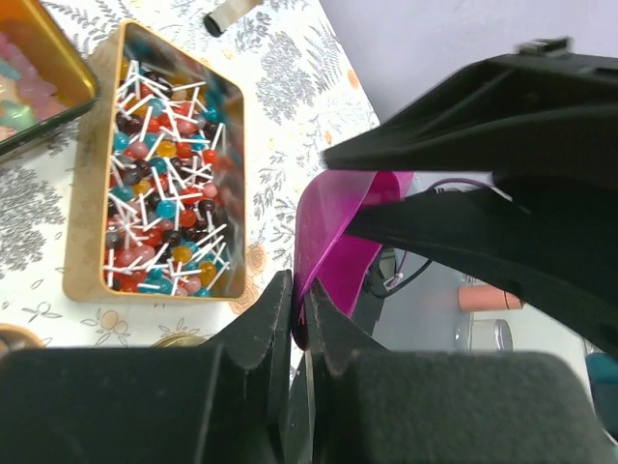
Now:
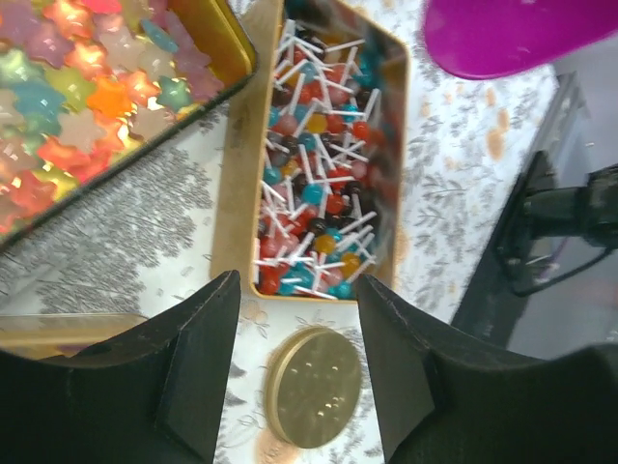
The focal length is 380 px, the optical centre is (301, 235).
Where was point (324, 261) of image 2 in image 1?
[181, 269]
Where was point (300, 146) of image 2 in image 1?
[152, 168]
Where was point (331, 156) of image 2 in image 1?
[182, 177]
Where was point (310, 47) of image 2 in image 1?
[157, 86]
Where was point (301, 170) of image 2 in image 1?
[154, 190]
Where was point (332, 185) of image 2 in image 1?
[185, 202]
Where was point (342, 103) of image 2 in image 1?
[190, 134]
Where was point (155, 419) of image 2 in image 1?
on the gripper
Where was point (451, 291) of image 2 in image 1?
hidden
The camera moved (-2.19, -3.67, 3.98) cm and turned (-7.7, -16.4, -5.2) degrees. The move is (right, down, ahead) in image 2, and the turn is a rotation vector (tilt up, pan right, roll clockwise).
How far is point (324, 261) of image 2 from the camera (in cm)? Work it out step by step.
In image 1: (181, 269)
Lens distortion: small
With the camera's turn undone = (181, 269) rotated by (7.7, 16.4, 5.2) degrees = (293, 211)
Shift in y = 211 − 261 = -50 px
Pixels from centre = 211 − 235 = -24 px
Depth = (focal length × move down − pixels from centre × move ahead) / shift = (380 × (-3.67) − (-24) × 3.98) / (-50) = (-1394.6 − (-95.52)) / (-50) = -1299.08 / (-50) = 26.0 cm
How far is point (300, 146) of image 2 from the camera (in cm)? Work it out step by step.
In image 1: (152, 168)
Lens distortion: small
With the camera's turn undone = (152, 168) rotated by (7.7, 16.4, 5.2) degrees = (273, 112)
Shift in y = 112 − 146 = -34 px
Pixels from centre = 112 − 235 = -123 px
Depth = (focal length × move down − pixels from centre × move ahead) / shift = (380 × (-3.67) − (-123) × 3.98) / (-34) = (-1394.6 − (-489.54)) / (-34) = -905.06 / (-34) = 26.6 cm
